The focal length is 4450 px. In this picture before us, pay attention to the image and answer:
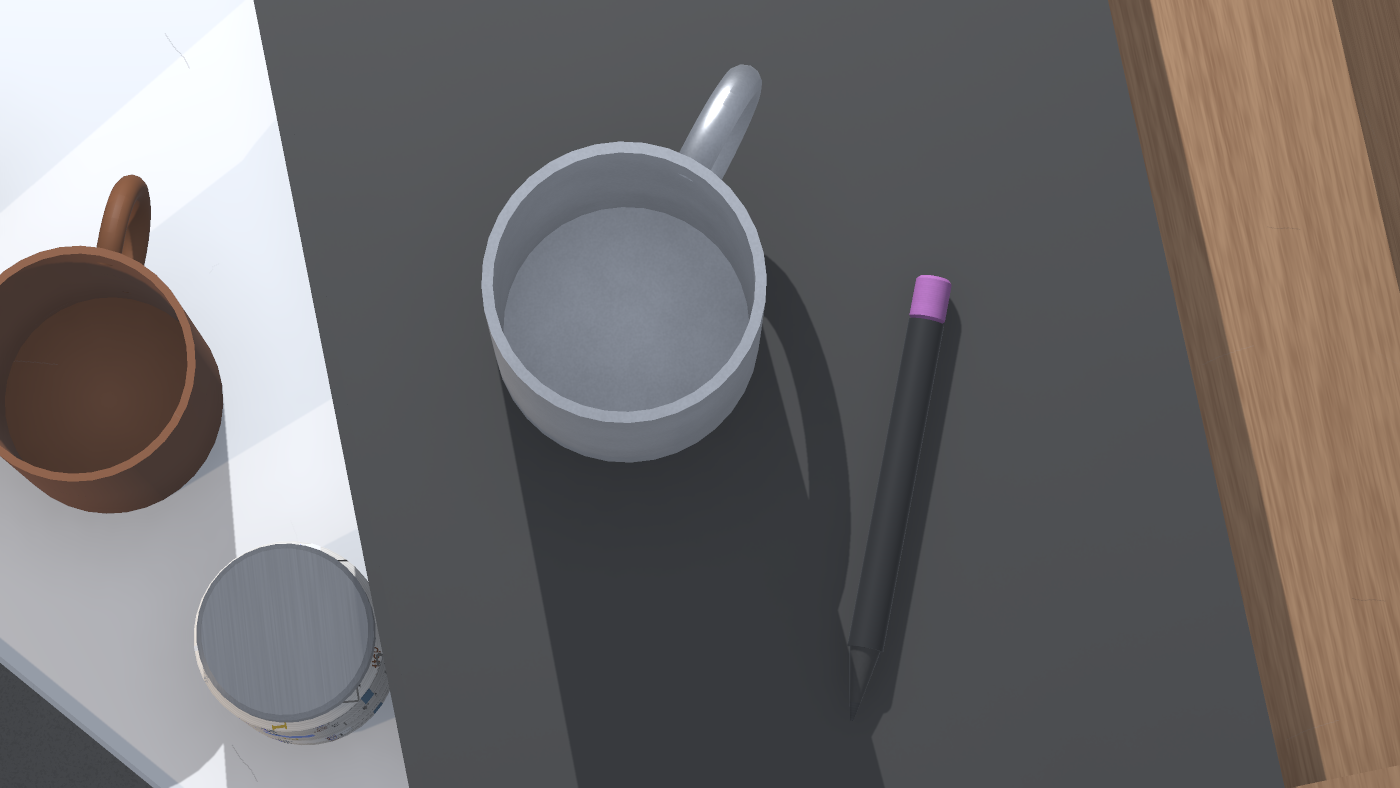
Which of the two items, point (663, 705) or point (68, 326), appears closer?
point (663, 705)

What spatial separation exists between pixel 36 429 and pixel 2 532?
0.043 metres

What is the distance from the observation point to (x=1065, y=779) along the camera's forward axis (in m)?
1.253

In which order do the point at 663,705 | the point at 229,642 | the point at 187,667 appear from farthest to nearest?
the point at 187,667, the point at 229,642, the point at 663,705

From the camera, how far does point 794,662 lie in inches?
49.50

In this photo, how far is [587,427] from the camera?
3.938ft

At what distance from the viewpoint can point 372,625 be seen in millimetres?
1638

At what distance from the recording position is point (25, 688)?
8.809ft

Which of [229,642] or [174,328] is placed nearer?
[229,642]

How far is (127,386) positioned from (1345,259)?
541 millimetres

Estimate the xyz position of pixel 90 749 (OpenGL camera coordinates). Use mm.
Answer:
(-367, -214, -2680)

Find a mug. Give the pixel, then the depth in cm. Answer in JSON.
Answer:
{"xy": [631, 288], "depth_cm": 126.8}

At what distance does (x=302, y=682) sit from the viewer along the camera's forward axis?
1633 millimetres

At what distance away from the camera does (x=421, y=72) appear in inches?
50.39

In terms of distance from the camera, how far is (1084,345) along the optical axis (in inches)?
50.02

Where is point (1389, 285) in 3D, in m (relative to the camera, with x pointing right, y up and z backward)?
(0.222, 0.035, -1.433)

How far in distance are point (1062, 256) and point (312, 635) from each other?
456 millimetres

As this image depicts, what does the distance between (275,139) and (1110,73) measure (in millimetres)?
570
